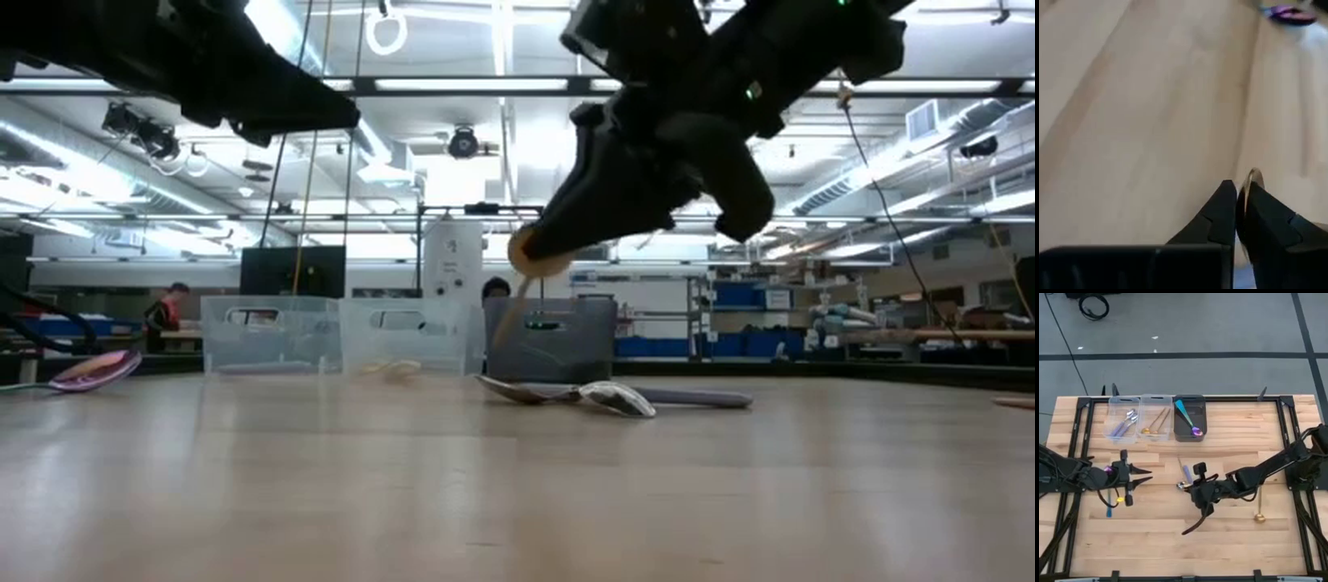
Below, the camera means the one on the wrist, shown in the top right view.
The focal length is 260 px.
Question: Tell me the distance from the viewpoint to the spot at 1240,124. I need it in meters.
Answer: 0.243 meters

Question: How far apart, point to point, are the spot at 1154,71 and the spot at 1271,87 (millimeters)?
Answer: 133 millimeters

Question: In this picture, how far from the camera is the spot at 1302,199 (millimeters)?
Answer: 233 millimeters

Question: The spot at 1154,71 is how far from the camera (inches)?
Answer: 9.1 inches

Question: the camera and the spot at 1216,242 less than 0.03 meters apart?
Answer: no

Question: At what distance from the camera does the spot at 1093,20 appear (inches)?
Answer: 9.0 inches

